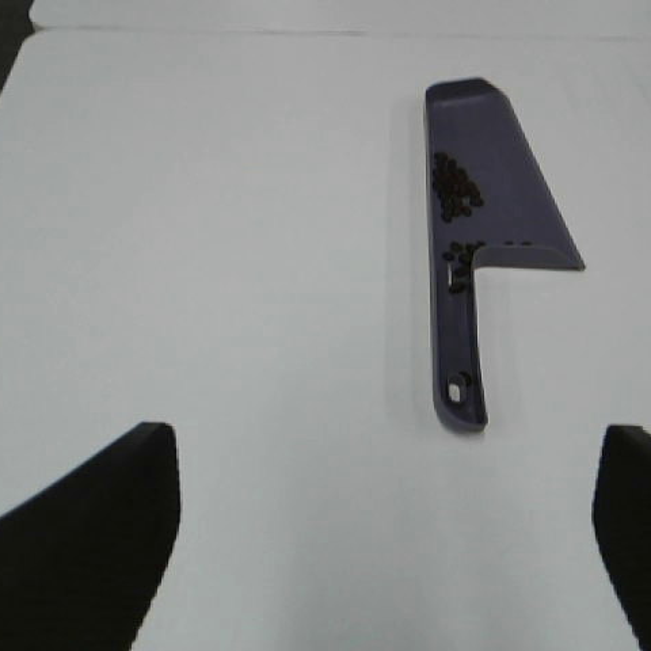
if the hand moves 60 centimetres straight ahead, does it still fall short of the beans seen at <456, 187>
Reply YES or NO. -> NO.
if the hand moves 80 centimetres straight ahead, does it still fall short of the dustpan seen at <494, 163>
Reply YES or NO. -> NO.
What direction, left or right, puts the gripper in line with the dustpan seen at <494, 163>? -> Right.
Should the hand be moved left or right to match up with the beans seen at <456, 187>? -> Right.
